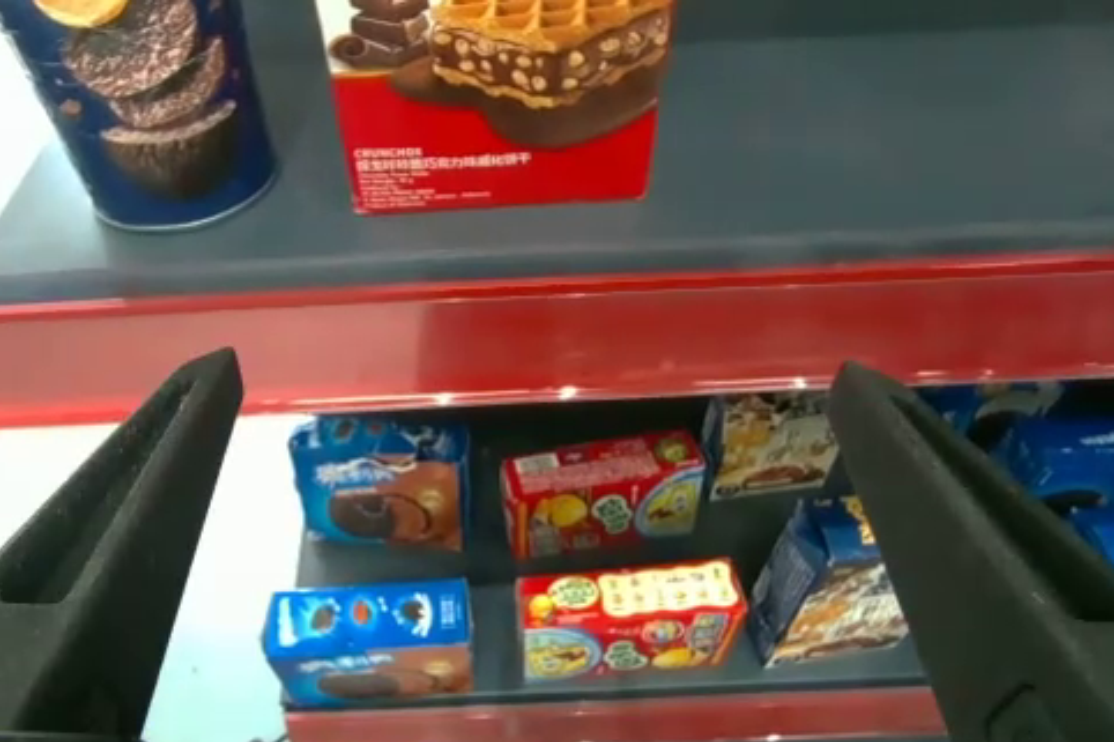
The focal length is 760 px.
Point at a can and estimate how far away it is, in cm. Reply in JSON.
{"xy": [137, 65], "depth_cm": 21.4}
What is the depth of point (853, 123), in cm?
27.6
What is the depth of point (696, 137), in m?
0.273
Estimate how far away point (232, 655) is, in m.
1.110
